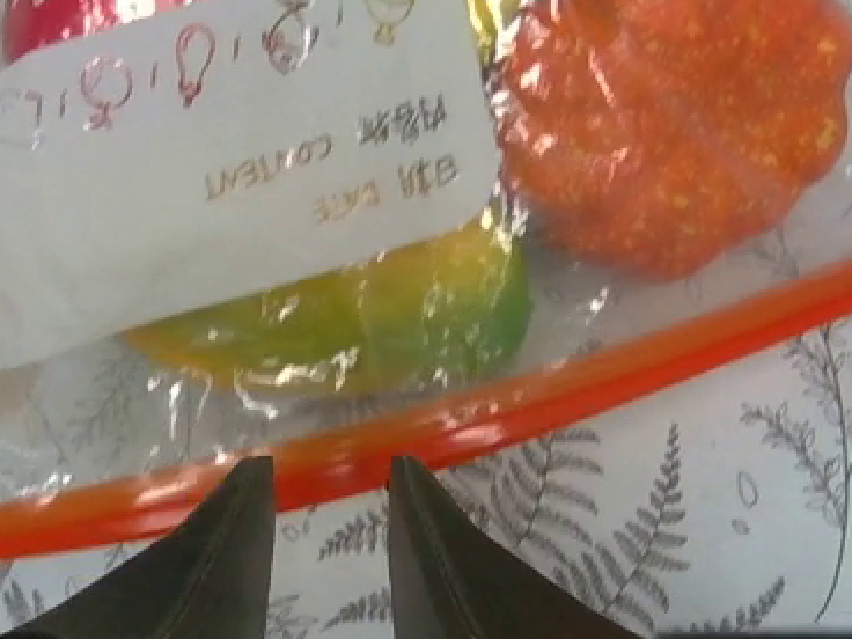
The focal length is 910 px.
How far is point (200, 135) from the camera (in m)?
0.161
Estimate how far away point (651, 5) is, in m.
0.173
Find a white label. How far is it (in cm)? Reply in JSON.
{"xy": [285, 128], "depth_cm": 16.1}
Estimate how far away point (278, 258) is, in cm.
16.6
